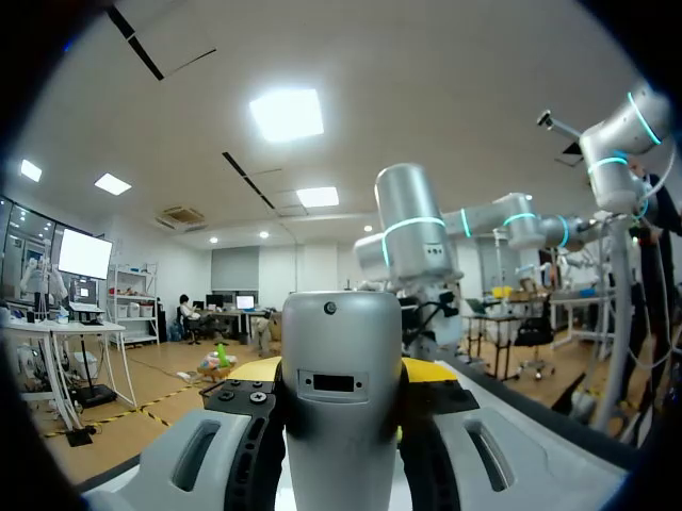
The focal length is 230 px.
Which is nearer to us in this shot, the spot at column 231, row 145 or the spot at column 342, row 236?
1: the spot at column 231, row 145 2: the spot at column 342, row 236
1
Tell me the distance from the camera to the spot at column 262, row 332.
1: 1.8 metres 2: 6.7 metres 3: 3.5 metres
3
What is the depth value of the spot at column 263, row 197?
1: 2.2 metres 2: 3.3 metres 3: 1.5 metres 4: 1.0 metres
2
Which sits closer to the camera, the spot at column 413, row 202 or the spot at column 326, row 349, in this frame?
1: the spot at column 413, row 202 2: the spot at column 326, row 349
2
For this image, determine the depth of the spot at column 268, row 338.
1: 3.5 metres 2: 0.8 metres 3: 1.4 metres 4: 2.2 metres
1
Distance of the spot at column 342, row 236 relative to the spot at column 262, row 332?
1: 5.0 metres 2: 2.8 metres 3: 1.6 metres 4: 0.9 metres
2
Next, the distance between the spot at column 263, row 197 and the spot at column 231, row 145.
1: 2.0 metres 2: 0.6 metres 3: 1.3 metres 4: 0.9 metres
3
